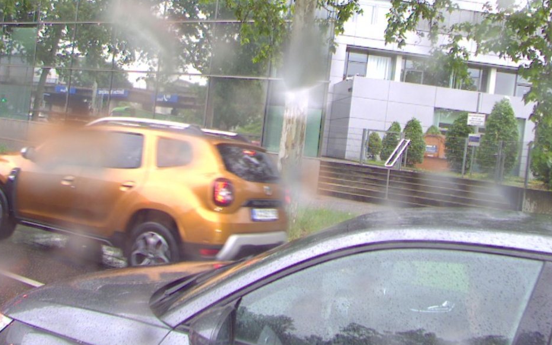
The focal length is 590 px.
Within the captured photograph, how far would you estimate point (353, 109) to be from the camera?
3768 centimetres

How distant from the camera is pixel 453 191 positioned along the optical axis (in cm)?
1813

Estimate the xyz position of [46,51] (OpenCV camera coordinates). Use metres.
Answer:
(-14.26, -7.27, 35.68)

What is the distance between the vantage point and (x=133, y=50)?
34938 millimetres

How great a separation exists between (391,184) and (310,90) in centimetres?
984

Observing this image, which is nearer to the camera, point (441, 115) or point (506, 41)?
point (506, 41)

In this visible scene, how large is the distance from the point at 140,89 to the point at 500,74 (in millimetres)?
33339

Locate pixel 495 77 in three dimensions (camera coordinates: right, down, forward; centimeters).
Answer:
(1686, -703, 4544)

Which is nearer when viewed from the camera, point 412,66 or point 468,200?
point 468,200

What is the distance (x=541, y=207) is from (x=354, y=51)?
30.3 meters

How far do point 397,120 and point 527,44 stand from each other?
96.3 feet

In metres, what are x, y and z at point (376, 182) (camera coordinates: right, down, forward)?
(3.28, 0.31, 19.31)

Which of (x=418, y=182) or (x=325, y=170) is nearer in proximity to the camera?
(x=418, y=182)

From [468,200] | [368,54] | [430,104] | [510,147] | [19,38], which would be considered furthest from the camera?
[368,54]

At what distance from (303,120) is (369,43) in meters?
35.4

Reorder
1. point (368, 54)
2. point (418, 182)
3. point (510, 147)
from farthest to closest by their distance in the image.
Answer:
point (368, 54) → point (510, 147) → point (418, 182)

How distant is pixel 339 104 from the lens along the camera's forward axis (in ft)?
135

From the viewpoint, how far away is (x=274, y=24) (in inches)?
471

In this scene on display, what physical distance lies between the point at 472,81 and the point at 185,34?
61.9 feet

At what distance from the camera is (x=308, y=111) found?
9945 mm

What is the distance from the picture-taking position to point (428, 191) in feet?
60.8

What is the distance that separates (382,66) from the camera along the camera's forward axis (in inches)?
1794

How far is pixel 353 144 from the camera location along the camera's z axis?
1490 inches
